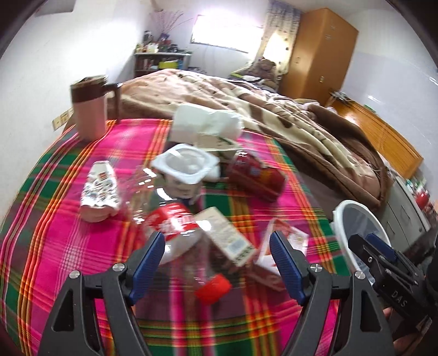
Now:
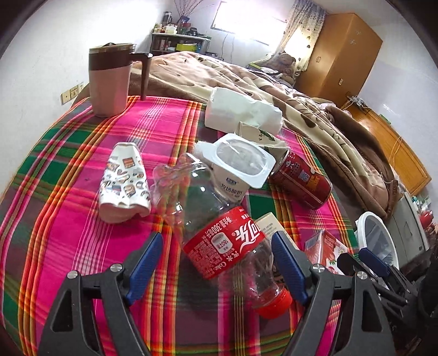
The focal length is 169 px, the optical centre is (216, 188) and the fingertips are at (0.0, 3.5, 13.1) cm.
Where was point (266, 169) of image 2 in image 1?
[206, 168]
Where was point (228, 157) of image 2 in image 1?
[175, 162]
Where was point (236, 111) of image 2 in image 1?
[197, 123]
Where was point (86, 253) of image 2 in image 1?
[73, 246]
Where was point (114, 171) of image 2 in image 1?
[92, 183]
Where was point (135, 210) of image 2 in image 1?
[106, 210]
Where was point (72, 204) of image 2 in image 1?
[64, 211]
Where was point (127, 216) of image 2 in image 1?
[102, 216]
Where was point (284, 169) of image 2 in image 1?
[236, 168]
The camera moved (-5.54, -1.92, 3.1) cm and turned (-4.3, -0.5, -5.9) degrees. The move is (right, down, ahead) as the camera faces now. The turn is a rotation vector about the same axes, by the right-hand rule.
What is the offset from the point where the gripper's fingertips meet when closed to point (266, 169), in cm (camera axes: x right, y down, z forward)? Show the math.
In image 1: (206, 168)
Lens distortion: small
Without the rotation = (206, 168) rotated by (4.3, 0.5, 5.9) degrees = (210, 154)
Parallax in x = 210 − 266 = -56 px
Pixels from centre = 210 − 216 = -6 px
Depth = (focal length × move right − pixels from centre × move ahead) ÷ parallax = (169 × (-5.54) − (-6) × 3.1) ÷ (-56) = (-936.26 − (-18.6)) ÷ (-56) = -917.66 ÷ (-56) = 16.4 cm
Right of the camera ≈ 5.0 cm
Down from the camera ≈ -2.0 cm
Offset = (right, down, depth) − fingertips = (5.0, -2.0, 16.4) − (0.0, 3.5, 13.1) = (5.0, -5.5, 3.3) cm
If I closed now, would that point be between the fingertips? no
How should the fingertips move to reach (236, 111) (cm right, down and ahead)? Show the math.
In image 1: (197, 123)
Lens distortion: too large to triangulate
Depth ≈ 25.8 cm
Right of the camera ≈ 3.4 cm
Down from the camera ≈ -12.9 cm
Offset = (right, down, depth) − fingertips = (3.4, -12.9, 25.8) − (0.0, 3.5, 13.1) = (3.4, -16.4, 12.7) cm
If I closed now, would that point be between the fingertips? no
